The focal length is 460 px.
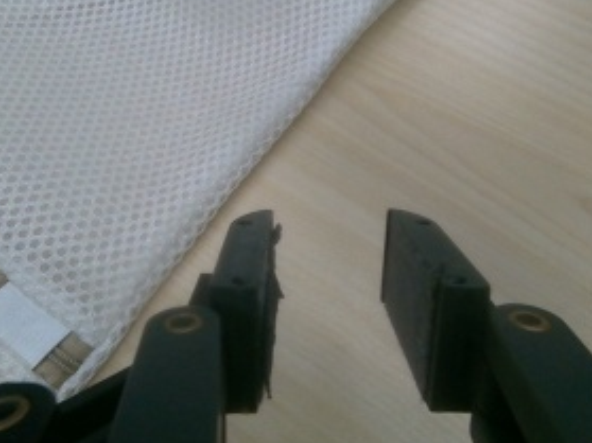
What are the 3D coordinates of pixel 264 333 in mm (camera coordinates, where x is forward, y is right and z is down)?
(80, -6, 19)

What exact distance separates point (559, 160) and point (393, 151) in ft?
0.22

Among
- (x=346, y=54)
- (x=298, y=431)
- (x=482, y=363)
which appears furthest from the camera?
(x=346, y=54)

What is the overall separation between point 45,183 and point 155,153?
0.144 feet

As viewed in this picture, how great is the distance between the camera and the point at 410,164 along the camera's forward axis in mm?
190

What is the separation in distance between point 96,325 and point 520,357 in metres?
0.14

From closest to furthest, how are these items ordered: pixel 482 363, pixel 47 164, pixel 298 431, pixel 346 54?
1. pixel 482 363
2. pixel 298 431
3. pixel 47 164
4. pixel 346 54

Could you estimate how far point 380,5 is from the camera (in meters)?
0.21

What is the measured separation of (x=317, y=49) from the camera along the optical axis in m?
0.20

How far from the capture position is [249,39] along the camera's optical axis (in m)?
0.21

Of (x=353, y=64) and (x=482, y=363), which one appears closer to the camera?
(x=482, y=363)

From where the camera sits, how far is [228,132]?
191 millimetres

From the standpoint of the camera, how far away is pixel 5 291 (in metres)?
0.17

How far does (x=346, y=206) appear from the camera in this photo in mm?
185

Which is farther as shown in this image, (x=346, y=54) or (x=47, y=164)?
(x=346, y=54)

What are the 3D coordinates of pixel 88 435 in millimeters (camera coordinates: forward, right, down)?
(63, -28, 29)

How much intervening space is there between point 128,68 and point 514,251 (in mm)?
177

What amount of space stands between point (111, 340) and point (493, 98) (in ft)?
0.60

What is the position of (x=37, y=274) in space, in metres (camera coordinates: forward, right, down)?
(0.168, -0.095, 0.020)

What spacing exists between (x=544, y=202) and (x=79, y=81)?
0.20 m

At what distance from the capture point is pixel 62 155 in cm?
18.4

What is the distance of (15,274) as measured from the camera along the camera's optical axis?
16.8 centimetres

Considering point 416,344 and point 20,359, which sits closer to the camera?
point 416,344
